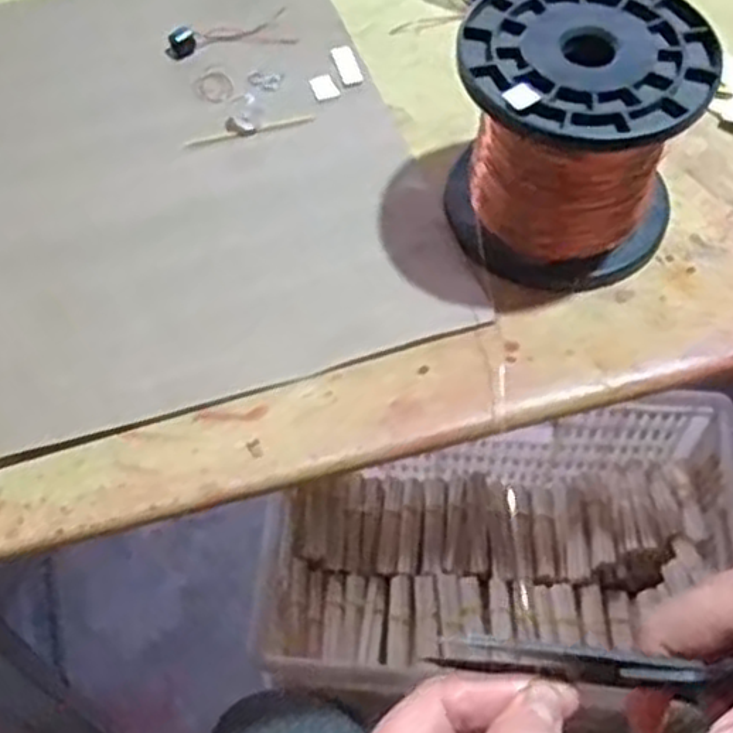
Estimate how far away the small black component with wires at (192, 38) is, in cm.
49.5
